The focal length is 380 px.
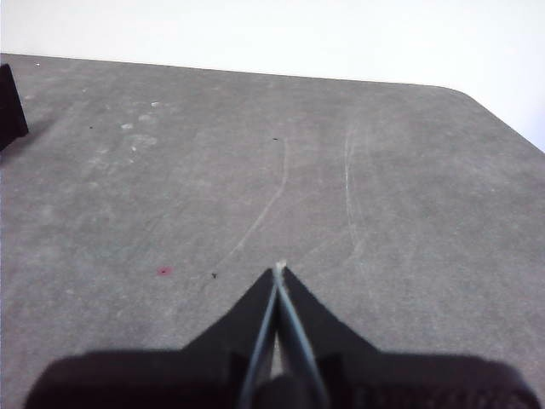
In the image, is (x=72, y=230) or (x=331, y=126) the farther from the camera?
(x=331, y=126)

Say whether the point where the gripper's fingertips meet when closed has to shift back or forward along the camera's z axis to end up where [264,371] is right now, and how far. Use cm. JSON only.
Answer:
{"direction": "back", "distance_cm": 3.4}

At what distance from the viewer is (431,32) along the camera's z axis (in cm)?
69.3

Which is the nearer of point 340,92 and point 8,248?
point 8,248

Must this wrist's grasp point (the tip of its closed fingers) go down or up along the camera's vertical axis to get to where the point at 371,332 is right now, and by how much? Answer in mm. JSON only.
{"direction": "down", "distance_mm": 60}

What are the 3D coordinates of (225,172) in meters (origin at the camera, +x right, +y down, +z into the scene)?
(-0.057, -0.033, 0.408)

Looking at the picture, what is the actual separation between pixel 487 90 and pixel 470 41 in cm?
11.0

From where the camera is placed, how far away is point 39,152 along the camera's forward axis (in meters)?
0.41

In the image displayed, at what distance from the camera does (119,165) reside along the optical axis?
39.7cm

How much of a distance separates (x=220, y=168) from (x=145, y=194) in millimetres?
88

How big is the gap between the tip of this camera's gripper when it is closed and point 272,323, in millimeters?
29

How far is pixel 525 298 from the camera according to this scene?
0.29 metres

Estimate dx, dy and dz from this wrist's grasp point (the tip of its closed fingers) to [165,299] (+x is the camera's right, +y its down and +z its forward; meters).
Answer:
(-0.077, 0.040, 0.128)

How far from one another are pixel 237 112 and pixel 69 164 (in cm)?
23.7

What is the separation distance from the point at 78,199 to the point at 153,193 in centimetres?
6.3

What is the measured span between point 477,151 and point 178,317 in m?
0.44

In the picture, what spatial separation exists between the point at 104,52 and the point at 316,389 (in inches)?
29.81

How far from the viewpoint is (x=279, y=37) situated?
688 mm

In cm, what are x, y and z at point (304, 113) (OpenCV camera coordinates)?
(3.7, -13.3, 57.0)

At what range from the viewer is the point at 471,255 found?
0.33 metres

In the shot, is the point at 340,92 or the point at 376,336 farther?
the point at 340,92

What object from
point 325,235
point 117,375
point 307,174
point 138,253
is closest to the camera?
point 117,375

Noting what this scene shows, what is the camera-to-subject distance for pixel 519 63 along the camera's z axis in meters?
0.73

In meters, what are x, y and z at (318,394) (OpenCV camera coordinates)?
(0.007, 0.036, 0.072)

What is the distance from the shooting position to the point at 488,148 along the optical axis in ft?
1.71

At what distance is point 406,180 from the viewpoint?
0.43 metres

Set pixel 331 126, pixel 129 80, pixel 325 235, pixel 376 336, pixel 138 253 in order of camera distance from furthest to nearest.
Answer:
pixel 129 80
pixel 331 126
pixel 325 235
pixel 138 253
pixel 376 336
